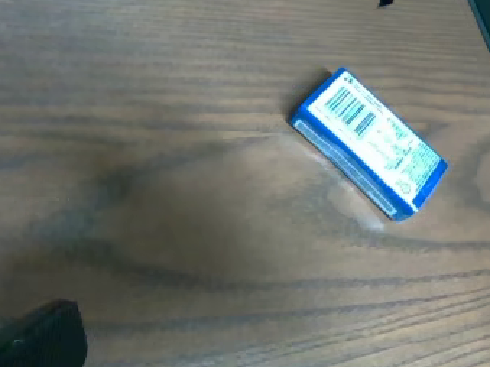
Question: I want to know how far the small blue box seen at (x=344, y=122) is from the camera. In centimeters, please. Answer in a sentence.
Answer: Seen from the camera, the small blue box seen at (x=344, y=122) lies at a depth of 23.0 centimeters.

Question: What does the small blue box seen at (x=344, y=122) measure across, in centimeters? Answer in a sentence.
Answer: To fit around the small blue box seen at (x=344, y=122), the fingers should spread 3.9 centimeters.

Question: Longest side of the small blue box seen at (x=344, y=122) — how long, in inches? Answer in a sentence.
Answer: A ruler laid along the small blue box seen at (x=344, y=122) would read about 3.0 inches.

